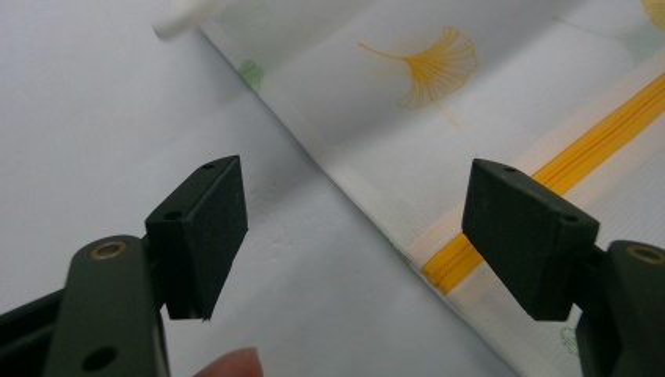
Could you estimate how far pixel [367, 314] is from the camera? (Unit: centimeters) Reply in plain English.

Relative to the camera, pixel [367, 314] sits at a depth of 12.1 centimeters.

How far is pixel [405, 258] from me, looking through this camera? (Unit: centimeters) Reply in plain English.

Pixel [405, 258] sits 12.8 centimeters from the camera.

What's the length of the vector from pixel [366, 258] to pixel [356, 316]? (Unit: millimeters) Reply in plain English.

The Euclidean distance from pixel [366, 258] to pixel [356, 316] measures 22 millimeters.

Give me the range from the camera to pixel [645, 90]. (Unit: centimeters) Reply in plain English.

From the viewpoint of this photo, pixel [645, 90] is 14.7 centimeters away.

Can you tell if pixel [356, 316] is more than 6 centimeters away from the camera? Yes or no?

yes

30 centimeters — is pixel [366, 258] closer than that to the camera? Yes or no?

yes

